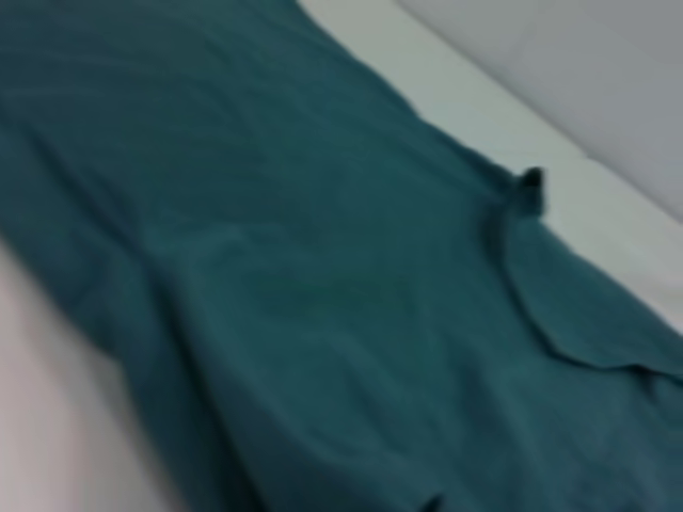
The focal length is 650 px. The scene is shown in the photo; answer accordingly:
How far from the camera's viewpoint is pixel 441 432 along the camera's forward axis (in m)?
0.299

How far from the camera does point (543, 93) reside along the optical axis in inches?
36.67

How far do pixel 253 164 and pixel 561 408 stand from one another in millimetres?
236

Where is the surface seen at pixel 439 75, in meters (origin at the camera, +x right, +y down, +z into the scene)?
(0.135, -0.240, 0.846)

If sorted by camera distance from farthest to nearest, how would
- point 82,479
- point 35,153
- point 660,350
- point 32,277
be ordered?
1. point 660,350
2. point 35,153
3. point 32,277
4. point 82,479

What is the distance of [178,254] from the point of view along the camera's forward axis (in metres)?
0.311

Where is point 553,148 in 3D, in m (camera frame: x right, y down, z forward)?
(0.274, -0.140, 0.821)

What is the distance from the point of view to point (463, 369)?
346mm

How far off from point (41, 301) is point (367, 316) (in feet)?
0.521

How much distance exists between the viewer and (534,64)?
3.078ft

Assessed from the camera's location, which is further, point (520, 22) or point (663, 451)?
point (520, 22)

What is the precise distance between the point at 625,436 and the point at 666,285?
0.288 m

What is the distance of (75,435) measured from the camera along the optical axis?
22.2 centimetres

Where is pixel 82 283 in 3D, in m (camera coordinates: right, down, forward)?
(-0.103, 0.009, 0.268)

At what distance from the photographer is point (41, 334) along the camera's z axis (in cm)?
24.7

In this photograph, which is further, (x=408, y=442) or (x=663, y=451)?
(x=663, y=451)

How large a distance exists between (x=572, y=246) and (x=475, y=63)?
51.7cm

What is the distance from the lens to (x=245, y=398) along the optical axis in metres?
0.249

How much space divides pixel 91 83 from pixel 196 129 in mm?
69

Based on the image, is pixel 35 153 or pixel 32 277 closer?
pixel 32 277

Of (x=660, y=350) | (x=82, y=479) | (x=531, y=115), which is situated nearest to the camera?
(x=82, y=479)

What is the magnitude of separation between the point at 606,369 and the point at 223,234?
258mm

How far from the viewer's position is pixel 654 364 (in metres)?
0.442
